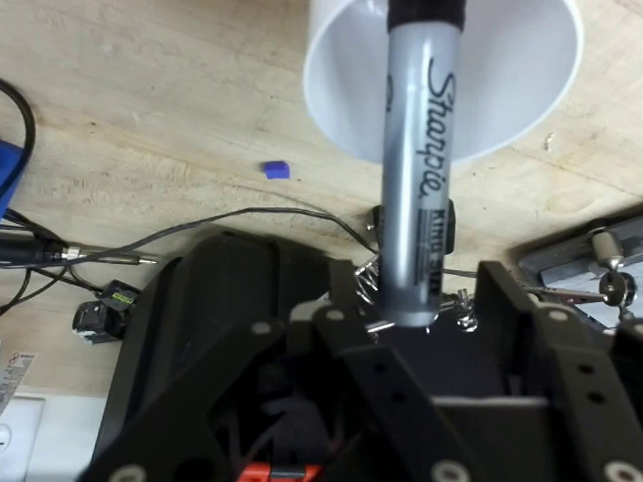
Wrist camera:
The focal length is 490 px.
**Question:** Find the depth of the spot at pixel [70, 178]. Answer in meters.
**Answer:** 0.328 meters

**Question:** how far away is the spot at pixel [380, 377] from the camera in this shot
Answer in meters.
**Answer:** 0.094 meters

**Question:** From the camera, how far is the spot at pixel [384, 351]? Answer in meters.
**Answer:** 0.102 meters

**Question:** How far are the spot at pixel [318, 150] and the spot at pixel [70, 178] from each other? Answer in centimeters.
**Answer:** 16.7 centimeters

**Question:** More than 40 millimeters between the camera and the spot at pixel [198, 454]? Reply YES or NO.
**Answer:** YES

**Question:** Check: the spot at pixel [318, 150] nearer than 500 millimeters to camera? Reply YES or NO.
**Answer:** YES

